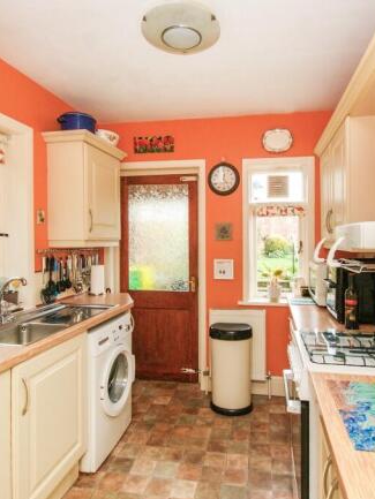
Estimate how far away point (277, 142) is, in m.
2.669
